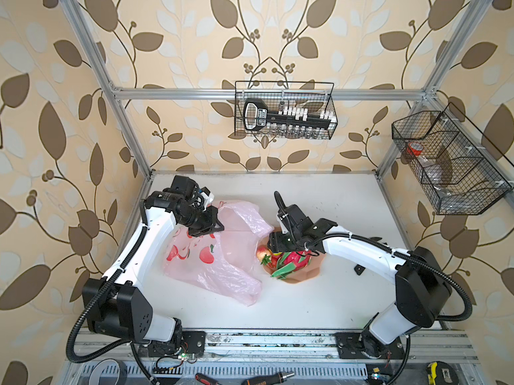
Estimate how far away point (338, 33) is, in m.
0.790
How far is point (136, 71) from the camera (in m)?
0.890
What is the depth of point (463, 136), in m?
0.743
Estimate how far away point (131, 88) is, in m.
0.930
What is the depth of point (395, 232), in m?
1.025
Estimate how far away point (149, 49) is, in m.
0.834
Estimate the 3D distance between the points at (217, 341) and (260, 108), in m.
0.767
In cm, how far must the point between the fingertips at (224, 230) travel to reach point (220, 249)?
7.1
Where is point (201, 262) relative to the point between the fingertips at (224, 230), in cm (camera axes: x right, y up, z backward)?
-6.5, -9.3, 3.5
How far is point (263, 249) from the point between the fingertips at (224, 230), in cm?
16.4
